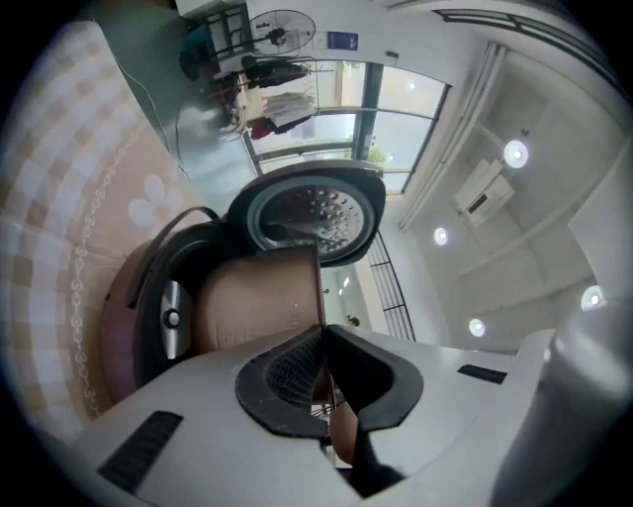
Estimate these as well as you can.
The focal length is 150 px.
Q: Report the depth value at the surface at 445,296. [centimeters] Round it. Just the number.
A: 426
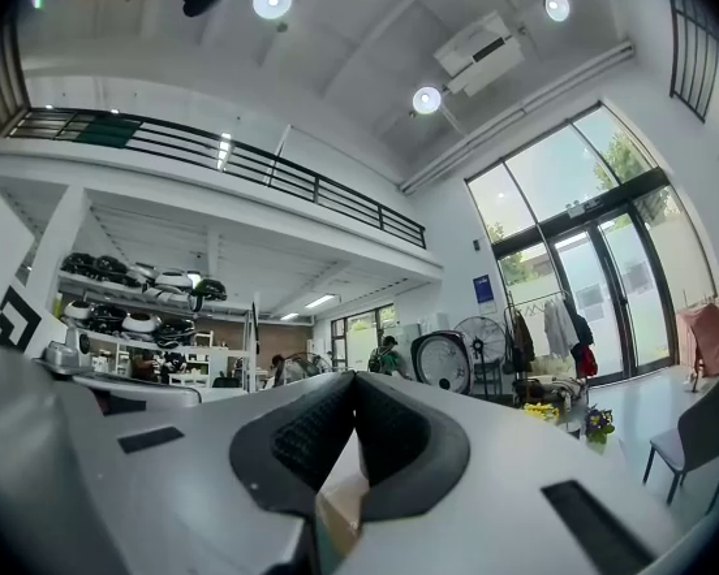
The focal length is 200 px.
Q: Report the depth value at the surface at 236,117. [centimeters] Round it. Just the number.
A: 251
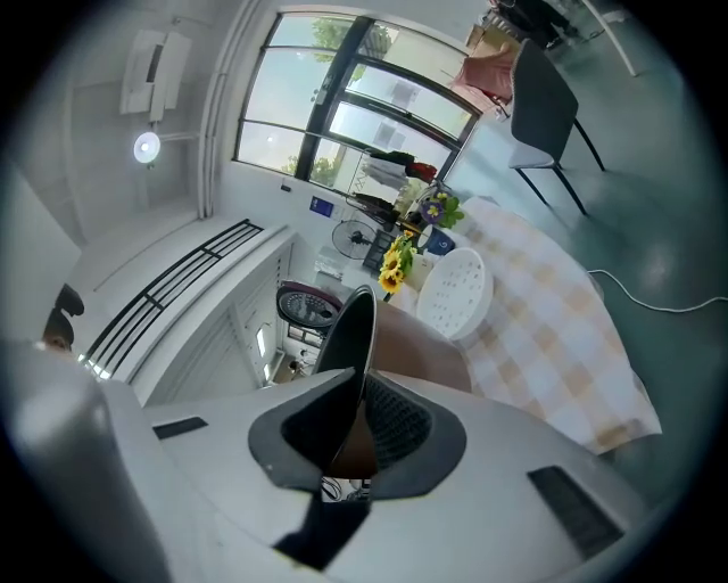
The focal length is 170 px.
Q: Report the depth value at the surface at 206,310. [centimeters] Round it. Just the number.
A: 166
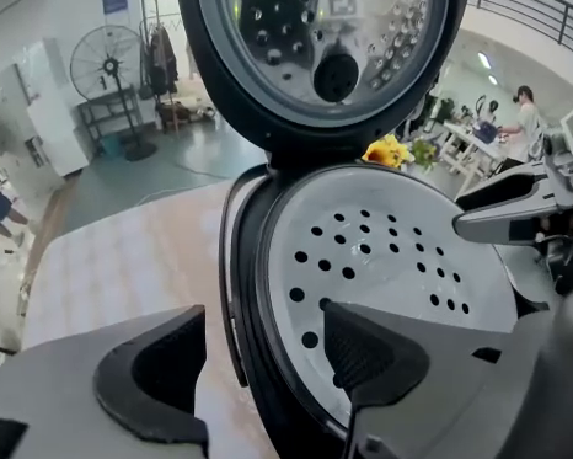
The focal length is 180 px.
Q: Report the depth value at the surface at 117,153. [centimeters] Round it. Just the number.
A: 161
